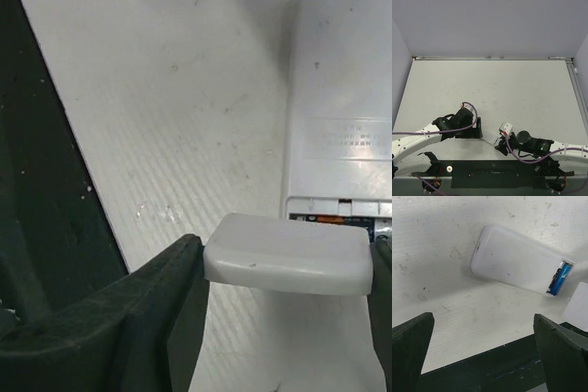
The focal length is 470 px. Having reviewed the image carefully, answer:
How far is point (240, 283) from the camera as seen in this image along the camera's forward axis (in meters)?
0.131

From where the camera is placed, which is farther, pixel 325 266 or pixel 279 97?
pixel 279 97

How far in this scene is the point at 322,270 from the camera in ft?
0.408

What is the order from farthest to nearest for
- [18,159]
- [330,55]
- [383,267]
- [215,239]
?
1. [18,159]
2. [330,55]
3. [215,239]
4. [383,267]

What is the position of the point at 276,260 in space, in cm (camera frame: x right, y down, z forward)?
(2.2, 1.8, 12.8)

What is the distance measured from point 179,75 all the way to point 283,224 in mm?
117

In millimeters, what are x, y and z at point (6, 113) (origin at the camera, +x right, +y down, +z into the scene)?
(-93, -42, 261)

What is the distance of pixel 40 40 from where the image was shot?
266mm

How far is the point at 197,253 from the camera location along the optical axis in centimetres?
13.7

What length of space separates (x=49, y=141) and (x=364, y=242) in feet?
0.561

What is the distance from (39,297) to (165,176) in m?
0.078

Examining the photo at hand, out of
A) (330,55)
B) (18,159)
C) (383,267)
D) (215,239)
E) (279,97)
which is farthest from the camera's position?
(18,159)

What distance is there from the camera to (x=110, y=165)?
0.777 feet

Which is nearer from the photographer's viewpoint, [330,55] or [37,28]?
[330,55]

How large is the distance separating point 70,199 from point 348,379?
0.151 m

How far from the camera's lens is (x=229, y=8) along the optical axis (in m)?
0.237

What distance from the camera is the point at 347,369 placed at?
0.183 m

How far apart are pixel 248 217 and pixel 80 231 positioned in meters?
0.106

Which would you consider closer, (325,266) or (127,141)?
(325,266)

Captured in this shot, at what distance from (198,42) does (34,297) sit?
0.143 m

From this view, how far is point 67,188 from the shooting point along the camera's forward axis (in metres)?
0.241

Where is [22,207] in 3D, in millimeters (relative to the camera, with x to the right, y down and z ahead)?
(-81, 5, 245)

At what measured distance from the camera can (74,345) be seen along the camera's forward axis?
7.1 centimetres
